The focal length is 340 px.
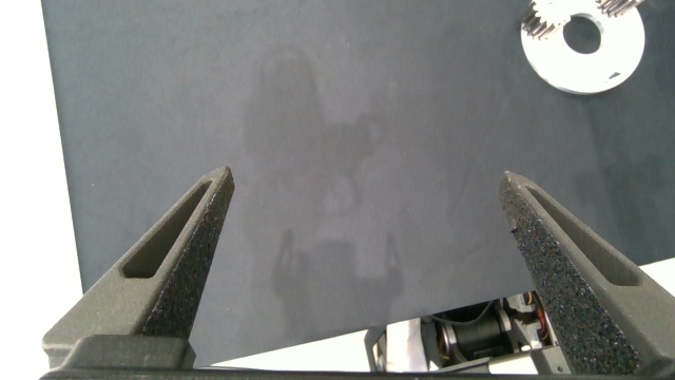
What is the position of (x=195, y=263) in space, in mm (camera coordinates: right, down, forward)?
(-38, 20, 91)

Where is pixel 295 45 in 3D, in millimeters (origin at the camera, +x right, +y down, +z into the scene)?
(-45, -156, 371)

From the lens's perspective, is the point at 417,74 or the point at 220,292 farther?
the point at 417,74

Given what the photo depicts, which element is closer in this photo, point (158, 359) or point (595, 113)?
point (158, 359)

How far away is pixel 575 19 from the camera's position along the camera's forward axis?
15.31 inches

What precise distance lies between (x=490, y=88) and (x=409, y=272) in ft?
0.725

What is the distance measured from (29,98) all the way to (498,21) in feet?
1.688

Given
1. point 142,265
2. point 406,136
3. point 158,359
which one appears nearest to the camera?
point 158,359

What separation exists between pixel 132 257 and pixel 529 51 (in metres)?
0.434

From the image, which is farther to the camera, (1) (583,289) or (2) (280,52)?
(2) (280,52)

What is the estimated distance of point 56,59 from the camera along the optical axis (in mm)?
358

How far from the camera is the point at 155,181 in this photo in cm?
35.0

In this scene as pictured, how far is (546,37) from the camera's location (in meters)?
0.378

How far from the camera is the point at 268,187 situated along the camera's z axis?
35.6 centimetres

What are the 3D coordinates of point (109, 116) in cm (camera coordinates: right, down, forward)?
(-23.8, -7.6, 35.4)

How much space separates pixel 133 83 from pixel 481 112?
374mm

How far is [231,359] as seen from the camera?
33.9 centimetres

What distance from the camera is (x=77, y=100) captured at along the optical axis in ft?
1.163

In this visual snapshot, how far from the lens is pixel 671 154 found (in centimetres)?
37.7

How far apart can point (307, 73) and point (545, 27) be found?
0.258 meters

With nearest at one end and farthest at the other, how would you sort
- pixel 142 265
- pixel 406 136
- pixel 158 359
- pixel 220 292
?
pixel 158 359 < pixel 142 265 < pixel 220 292 < pixel 406 136

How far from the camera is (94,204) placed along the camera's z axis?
0.345m

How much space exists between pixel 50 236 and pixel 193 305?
35.8cm
